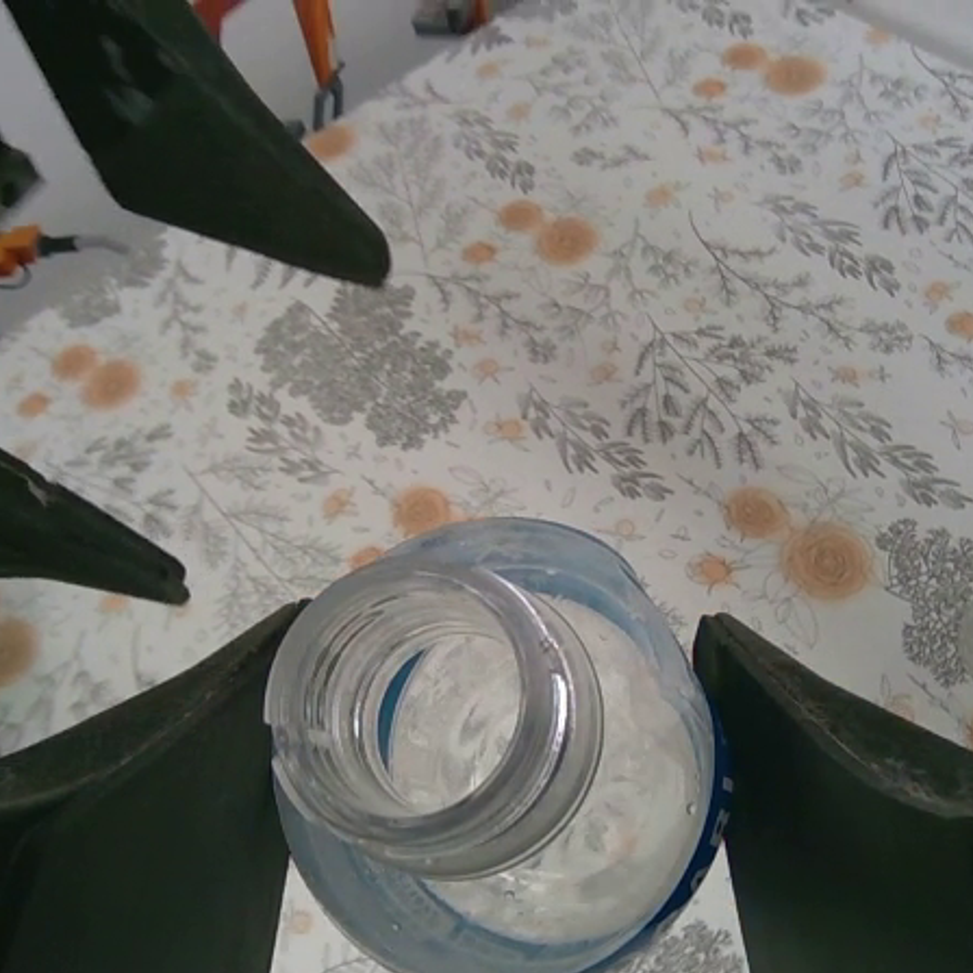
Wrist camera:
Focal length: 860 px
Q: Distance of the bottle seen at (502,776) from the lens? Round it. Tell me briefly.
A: Along the camera's viewing axis, the bottle seen at (502,776) is 10 cm out.
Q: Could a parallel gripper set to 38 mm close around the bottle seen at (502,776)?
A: no
